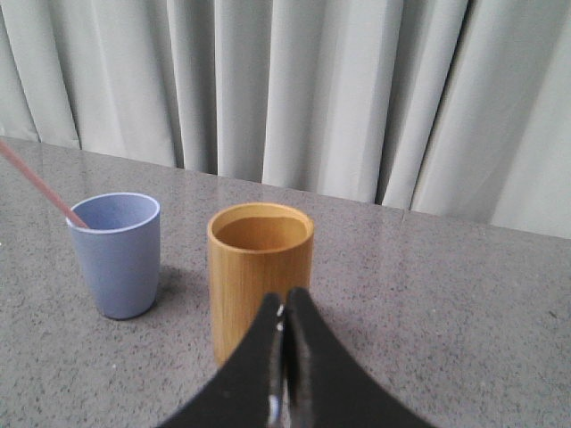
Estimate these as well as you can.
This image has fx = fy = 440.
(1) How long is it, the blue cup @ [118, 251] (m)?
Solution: roughly 0.118 metres
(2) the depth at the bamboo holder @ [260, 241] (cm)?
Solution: roughly 38.0 centimetres
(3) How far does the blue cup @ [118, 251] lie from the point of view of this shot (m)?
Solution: roughly 0.371 metres
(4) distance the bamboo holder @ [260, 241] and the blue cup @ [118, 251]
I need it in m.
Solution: roughly 0.120 metres
